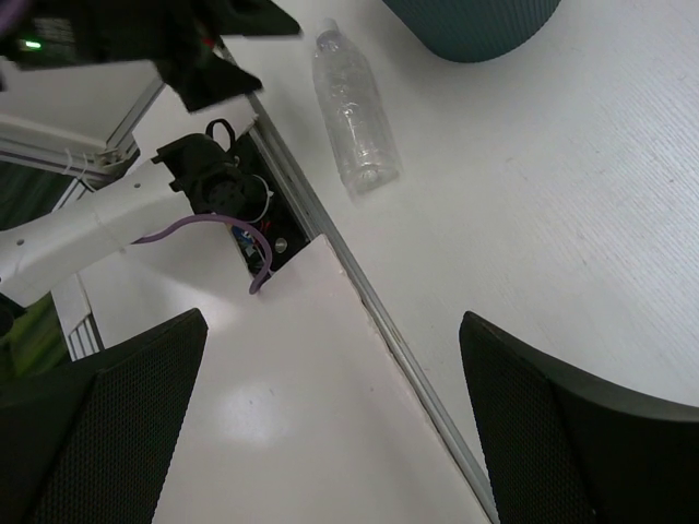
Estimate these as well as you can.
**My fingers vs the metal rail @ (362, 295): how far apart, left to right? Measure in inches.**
0.8 inches to the right

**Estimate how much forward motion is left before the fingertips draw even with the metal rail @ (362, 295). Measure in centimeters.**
21.6 centimeters

